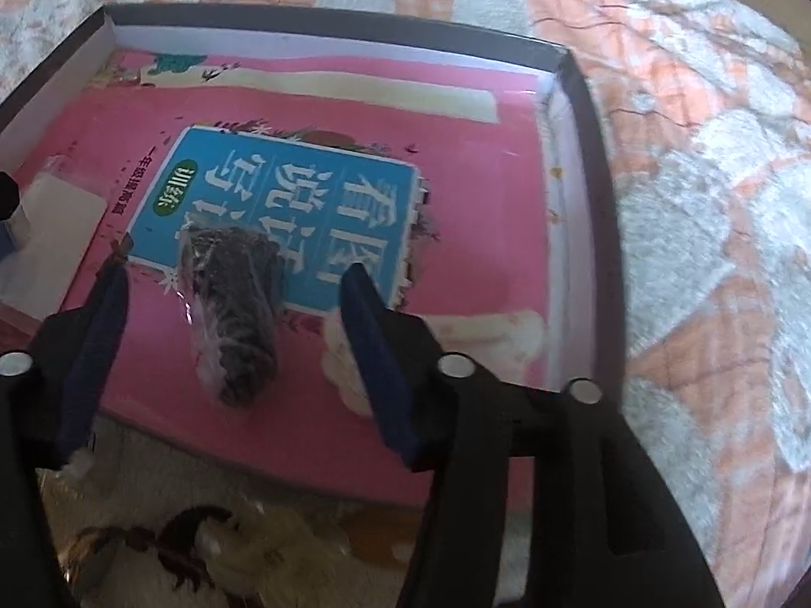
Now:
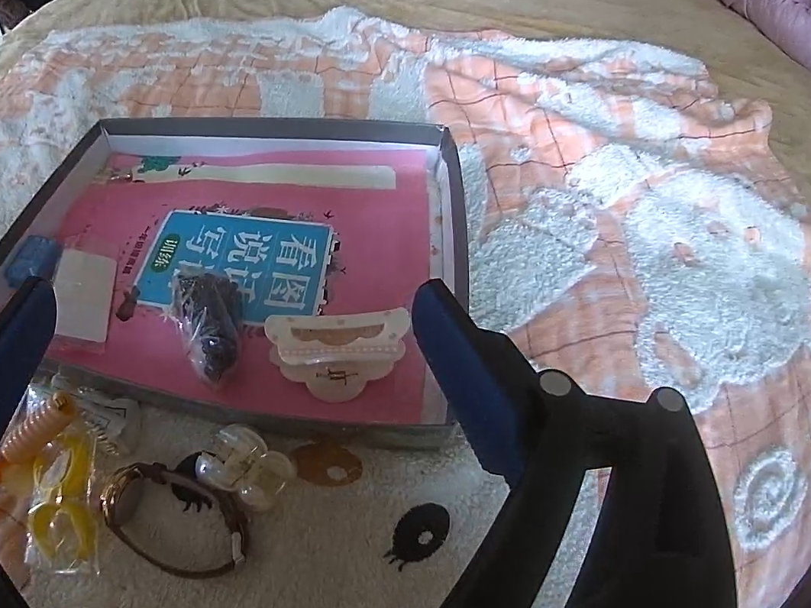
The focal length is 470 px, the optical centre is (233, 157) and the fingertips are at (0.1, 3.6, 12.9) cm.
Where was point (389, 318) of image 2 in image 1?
[516, 327]
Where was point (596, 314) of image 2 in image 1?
[737, 332]
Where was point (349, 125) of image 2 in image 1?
[436, 28]
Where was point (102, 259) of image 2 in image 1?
[88, 191]
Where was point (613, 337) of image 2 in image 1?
[752, 367]
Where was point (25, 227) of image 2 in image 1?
out of view
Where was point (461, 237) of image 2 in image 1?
[602, 201]
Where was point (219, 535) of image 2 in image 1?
out of view
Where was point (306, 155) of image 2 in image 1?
[378, 64]
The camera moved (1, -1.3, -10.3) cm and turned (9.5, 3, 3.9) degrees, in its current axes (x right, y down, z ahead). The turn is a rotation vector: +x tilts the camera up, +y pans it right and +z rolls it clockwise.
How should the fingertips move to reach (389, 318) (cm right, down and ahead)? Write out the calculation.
In image 1: (516, 327)
Lens distortion: too large to triangulate
Estimated depth: about 22.4 cm
Right of the camera: about 8.1 cm
Down from the camera: about 8.4 cm
Offset = (right, down, depth) - fingertips = (8.1, 8.4, 22.4) - (0.1, 3.6, 12.9) = (8.0, 4.8, 9.5) cm
Between the fingers? no
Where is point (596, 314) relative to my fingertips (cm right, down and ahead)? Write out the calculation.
In image 1: (737, 332)
Lens distortion: too large to triangulate
Estimated depth: about 20.3 cm
Right of the camera: about 21.3 cm
Down from the camera: about 9.2 cm
Offset = (right, down, depth) - fingertips = (21.3, 9.2, 20.3) - (0.1, 3.6, 12.9) = (21.2, 5.6, 7.4) cm
Between the fingers? no
